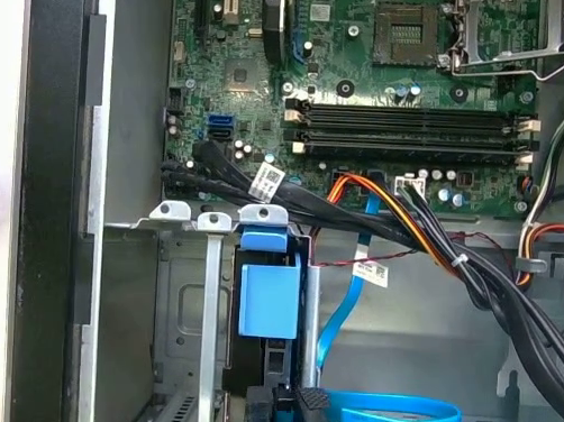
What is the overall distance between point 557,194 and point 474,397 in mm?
151

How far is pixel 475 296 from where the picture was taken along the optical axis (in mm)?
245

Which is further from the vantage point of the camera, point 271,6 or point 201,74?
point 201,74

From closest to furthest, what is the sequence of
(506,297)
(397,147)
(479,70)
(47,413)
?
(47,413) < (506,297) < (397,147) < (479,70)

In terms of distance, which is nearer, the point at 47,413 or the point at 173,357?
the point at 47,413

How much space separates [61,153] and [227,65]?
0.184 metres

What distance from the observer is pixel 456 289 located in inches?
12.47

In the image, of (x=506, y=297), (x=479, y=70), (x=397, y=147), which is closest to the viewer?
(x=506, y=297)

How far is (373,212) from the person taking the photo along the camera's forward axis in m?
0.264

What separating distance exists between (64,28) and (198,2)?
178 mm

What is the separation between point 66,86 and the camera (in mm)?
147

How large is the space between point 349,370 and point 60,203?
23.8cm

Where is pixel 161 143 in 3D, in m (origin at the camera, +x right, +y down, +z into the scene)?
(-0.080, -0.045, 0.293)

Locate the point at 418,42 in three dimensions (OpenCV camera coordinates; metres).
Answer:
(0.091, -0.112, 0.307)

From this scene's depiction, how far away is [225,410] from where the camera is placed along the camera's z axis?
0.163m

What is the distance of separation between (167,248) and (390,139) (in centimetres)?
16.8

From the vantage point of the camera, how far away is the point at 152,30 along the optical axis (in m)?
0.262

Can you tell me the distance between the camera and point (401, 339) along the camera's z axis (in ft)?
1.030

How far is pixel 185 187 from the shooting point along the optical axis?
0.950ft

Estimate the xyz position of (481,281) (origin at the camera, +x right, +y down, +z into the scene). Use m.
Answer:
(0.106, 0.038, 0.241)

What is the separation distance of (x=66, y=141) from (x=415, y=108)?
225mm

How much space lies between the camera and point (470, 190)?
301 mm

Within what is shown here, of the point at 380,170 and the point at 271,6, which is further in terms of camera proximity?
the point at 380,170
